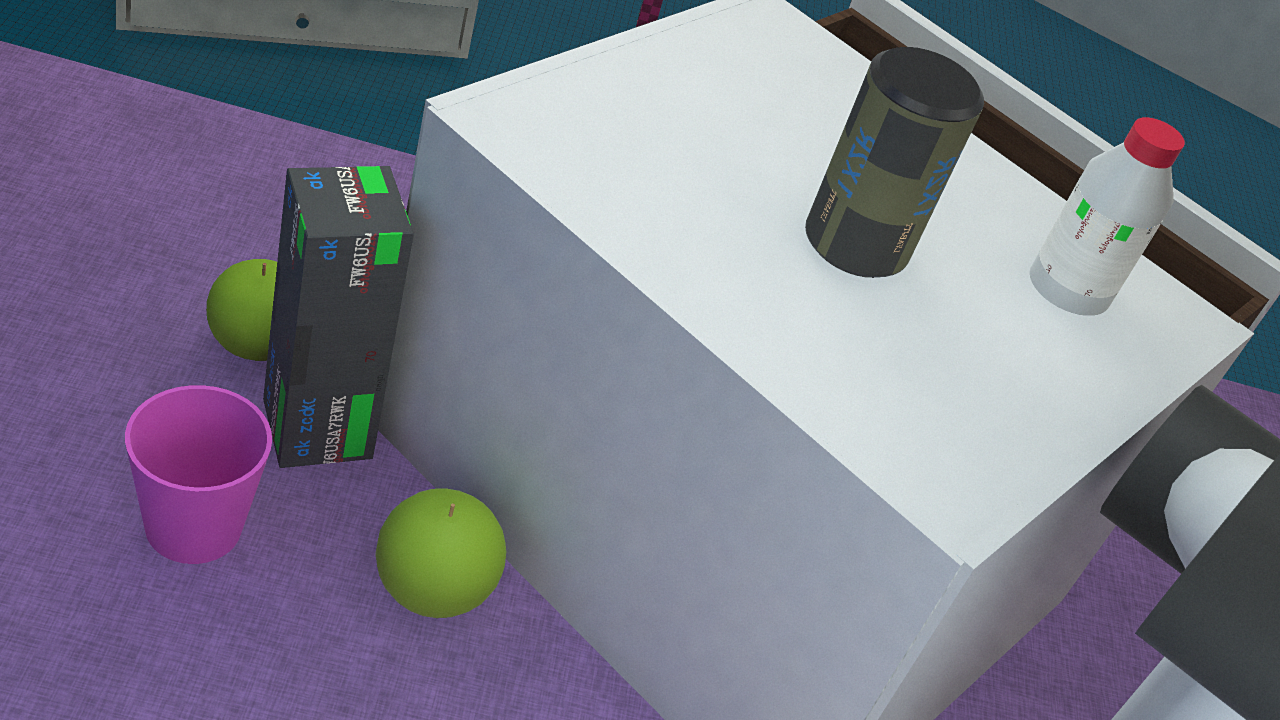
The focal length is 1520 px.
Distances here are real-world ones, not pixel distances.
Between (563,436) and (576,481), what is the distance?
0.101ft

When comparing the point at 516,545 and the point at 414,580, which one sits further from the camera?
the point at 516,545

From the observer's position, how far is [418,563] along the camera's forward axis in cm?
94.0

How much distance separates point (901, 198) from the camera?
845 millimetres

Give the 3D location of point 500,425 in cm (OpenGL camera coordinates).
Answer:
(-9.0, -4.2, -98.0)

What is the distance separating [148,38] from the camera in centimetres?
288.0

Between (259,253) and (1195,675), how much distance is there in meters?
0.838

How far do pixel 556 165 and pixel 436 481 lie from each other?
0.277 meters

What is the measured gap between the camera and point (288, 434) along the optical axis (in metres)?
1.024

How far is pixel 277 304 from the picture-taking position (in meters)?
1.007

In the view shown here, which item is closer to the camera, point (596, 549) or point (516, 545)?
point (596, 549)

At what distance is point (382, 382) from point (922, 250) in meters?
0.366

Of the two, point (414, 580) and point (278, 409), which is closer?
point (414, 580)

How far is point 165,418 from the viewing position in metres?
0.963

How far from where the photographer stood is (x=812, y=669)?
0.855 meters

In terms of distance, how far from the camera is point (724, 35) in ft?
3.435

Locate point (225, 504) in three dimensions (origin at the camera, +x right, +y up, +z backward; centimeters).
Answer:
(-25.4, -8.9, -92.9)

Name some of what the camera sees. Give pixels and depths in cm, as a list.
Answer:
- box (334, 312): 95.5 cm
- can (893, 161): 83.0 cm
